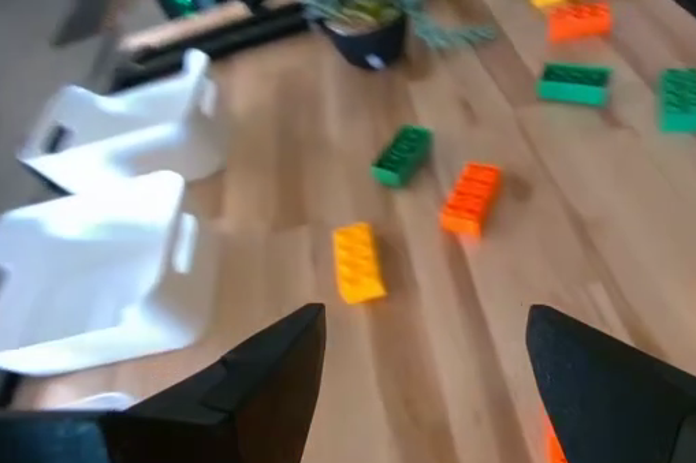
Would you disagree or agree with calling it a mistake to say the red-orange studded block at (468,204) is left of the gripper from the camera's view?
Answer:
agree
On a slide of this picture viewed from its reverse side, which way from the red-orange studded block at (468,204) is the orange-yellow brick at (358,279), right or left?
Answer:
right
